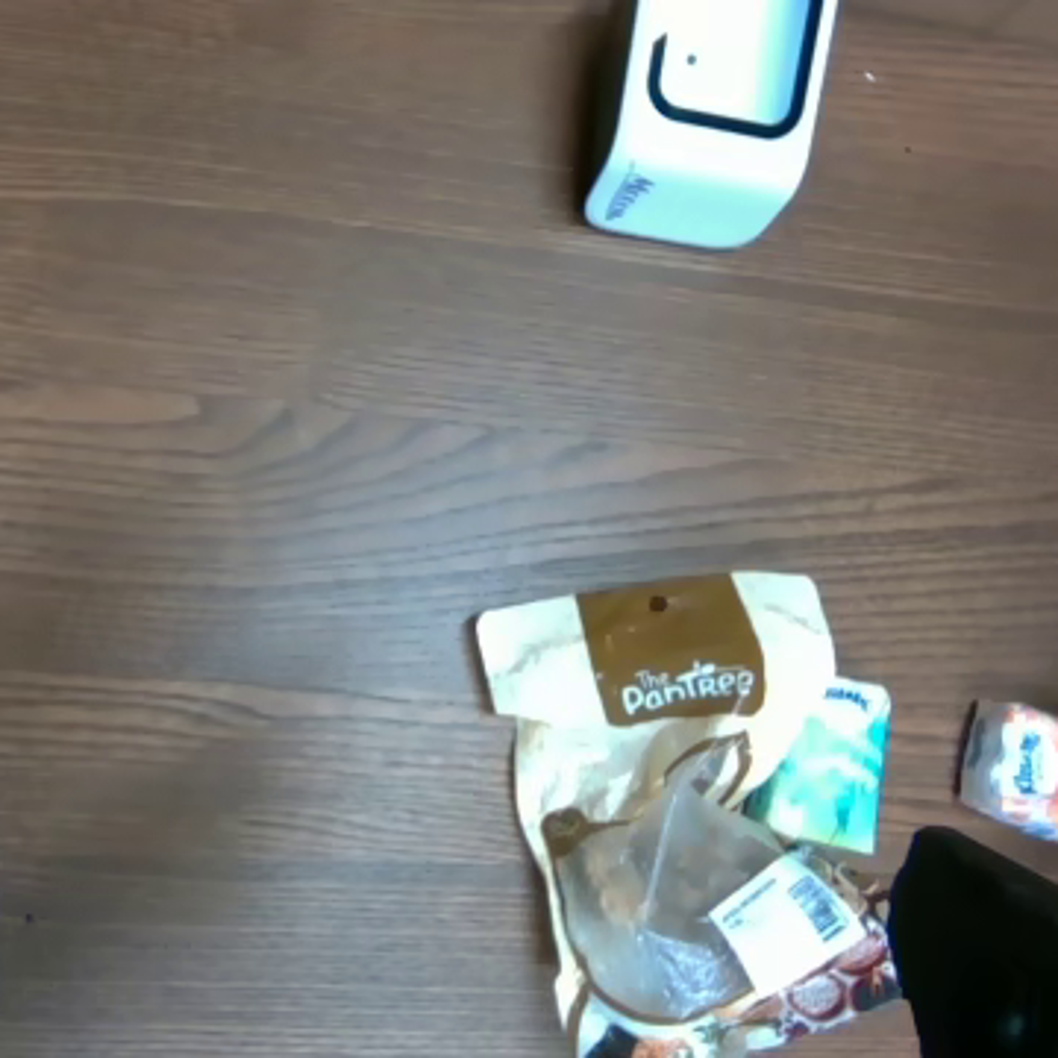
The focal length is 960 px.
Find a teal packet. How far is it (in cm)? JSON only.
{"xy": [815, 803], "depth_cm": 41.4}
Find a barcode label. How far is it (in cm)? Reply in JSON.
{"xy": [789, 924], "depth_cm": 36.8}
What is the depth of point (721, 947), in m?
0.366
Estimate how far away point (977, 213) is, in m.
0.511
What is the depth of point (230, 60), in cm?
44.7
